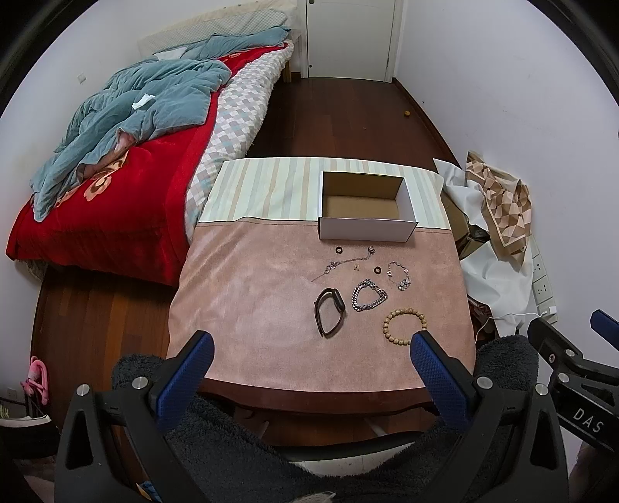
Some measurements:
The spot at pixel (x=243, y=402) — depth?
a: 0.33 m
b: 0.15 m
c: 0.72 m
a
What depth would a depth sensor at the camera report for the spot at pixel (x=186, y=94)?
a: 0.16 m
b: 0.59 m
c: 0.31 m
b
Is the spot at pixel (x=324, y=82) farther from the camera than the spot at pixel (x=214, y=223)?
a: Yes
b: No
a
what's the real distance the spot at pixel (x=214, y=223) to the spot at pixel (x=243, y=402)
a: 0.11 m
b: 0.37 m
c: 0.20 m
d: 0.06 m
b
